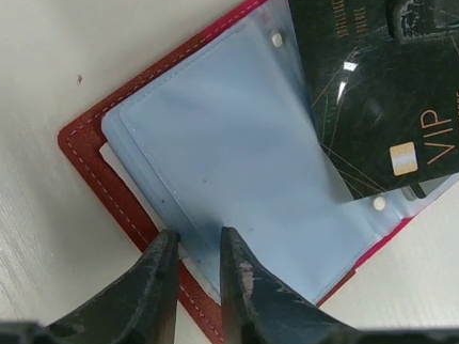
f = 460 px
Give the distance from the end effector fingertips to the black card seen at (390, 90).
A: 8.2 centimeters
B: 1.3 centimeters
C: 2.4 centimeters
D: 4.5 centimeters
A
